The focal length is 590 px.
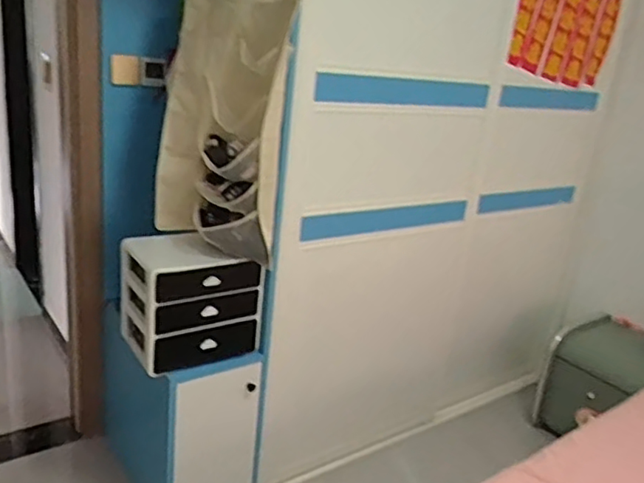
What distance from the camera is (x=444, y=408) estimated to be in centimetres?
240.5

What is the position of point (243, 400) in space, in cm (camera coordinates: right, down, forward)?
(-24.4, 49.5, 183.2)

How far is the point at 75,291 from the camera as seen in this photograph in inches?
80.99

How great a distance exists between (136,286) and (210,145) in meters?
0.452

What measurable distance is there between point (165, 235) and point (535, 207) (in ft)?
4.506

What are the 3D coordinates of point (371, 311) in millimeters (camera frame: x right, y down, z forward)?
(173, 243, 2051)

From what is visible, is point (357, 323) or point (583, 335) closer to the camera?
point (357, 323)

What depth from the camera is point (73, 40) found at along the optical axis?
1.877 metres

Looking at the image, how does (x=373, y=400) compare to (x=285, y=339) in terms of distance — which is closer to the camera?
(x=285, y=339)

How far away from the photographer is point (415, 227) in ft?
6.109

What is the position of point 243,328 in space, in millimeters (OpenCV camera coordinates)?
(-232, 256, 1741)

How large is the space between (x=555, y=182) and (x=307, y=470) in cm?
141.2

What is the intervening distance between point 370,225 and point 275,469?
2.980 feet

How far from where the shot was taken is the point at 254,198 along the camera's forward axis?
1611 mm

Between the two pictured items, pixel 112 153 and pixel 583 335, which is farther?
pixel 583 335

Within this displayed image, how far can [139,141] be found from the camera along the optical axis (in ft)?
6.161

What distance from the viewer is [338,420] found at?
2.157 meters

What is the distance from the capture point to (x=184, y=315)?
1.643m

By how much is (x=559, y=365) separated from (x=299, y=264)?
1278 mm

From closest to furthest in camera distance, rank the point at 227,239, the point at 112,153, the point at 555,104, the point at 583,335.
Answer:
the point at 227,239 < the point at 112,153 < the point at 555,104 < the point at 583,335

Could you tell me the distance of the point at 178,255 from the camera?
1.657m

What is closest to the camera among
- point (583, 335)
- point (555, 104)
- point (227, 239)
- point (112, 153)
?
point (227, 239)

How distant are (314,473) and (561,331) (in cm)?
116.5
